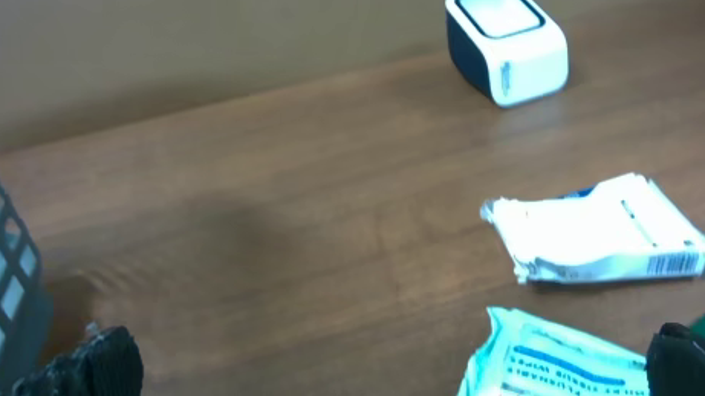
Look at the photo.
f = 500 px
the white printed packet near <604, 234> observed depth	310 mm
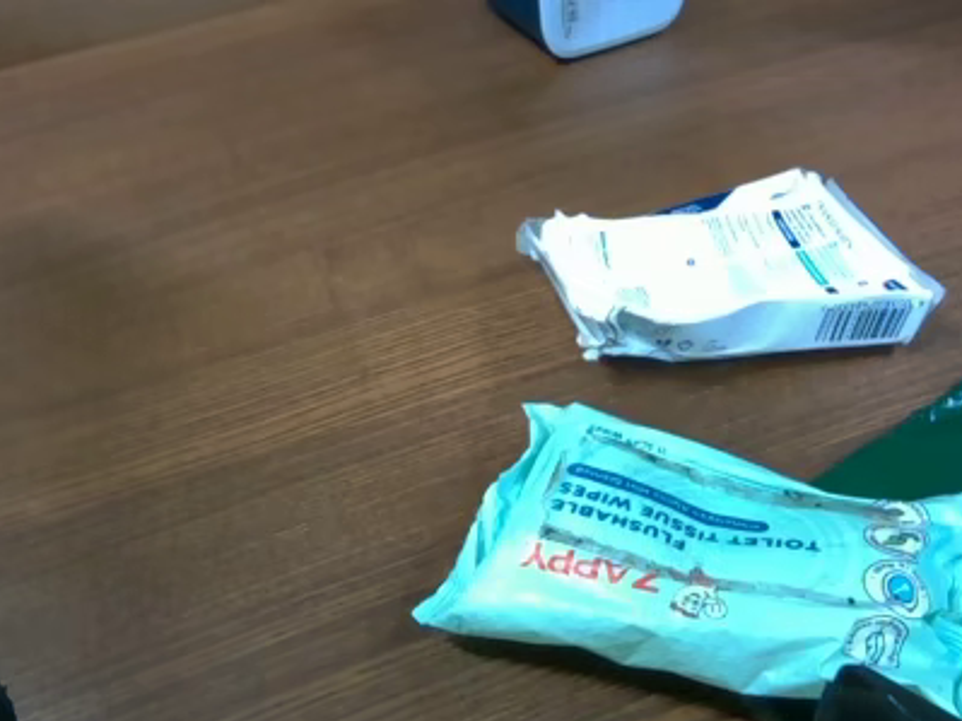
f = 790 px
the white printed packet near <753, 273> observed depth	260 mm
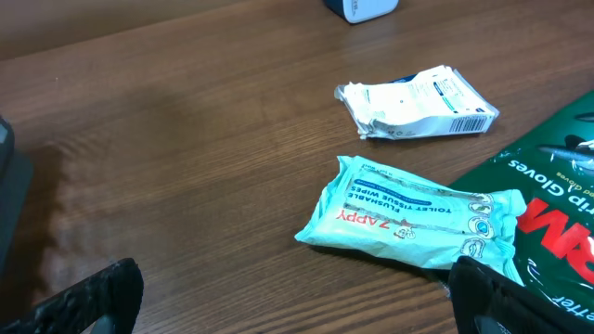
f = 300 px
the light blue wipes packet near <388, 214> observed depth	183 mm
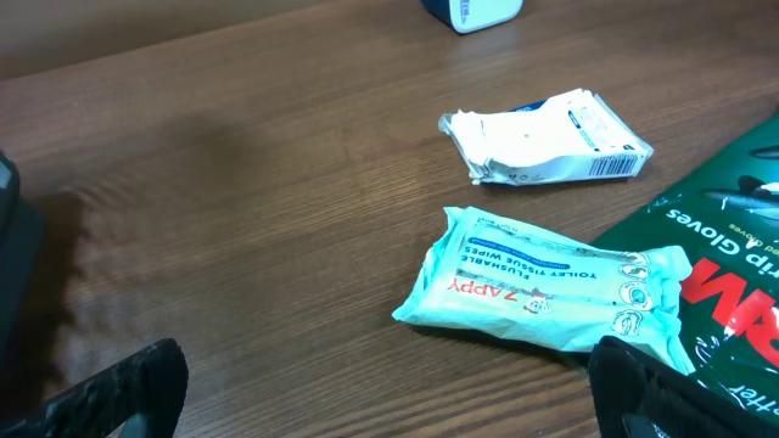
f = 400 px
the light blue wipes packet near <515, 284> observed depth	181 mm
